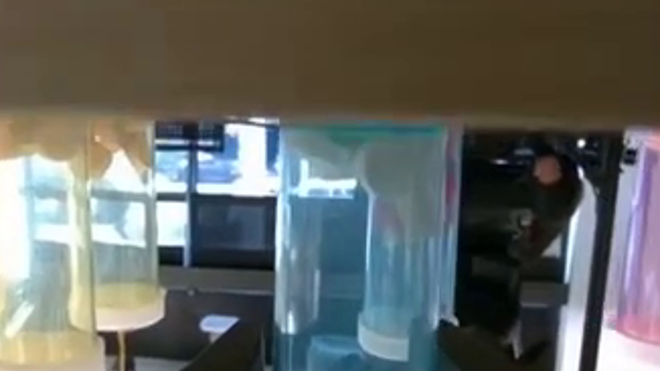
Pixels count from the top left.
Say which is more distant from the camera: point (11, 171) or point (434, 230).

Point (11, 171)

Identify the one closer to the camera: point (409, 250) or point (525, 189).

Point (409, 250)

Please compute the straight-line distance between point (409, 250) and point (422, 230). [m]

0.003 metres

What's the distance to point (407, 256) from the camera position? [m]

0.091 metres

